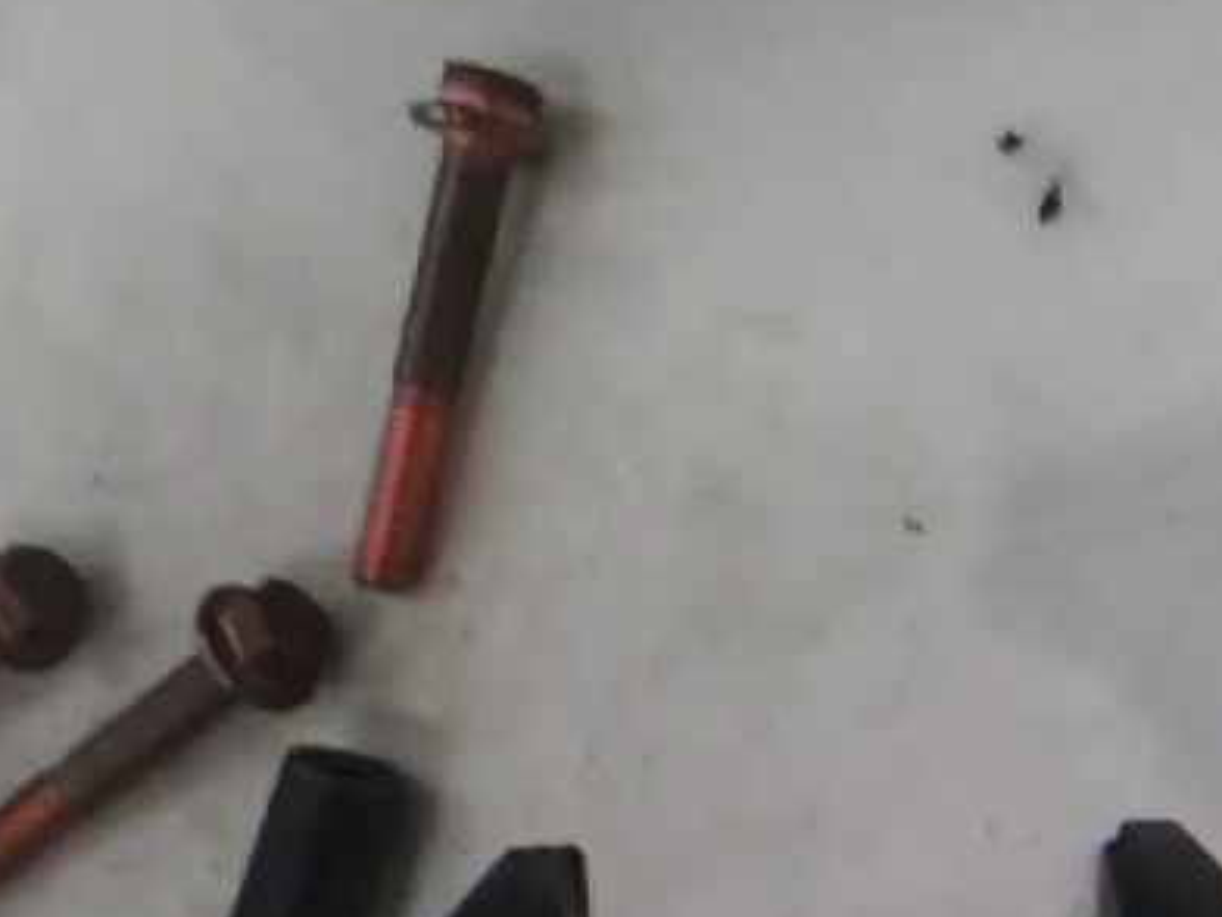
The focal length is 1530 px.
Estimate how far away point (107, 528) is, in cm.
24.0
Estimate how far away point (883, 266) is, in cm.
21.0
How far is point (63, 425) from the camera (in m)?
0.244
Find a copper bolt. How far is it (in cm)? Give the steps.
Location: (487, 110)
Endpoints: (424, 573), (483, 71)
Size in the image = √((483 − 424)² + (573 − 71)²) = 505 px
True size ≈ 7.2 cm
Depth = focal length × true size / size in the image = 1530 × 7.2 / 505 = 21.8 cm
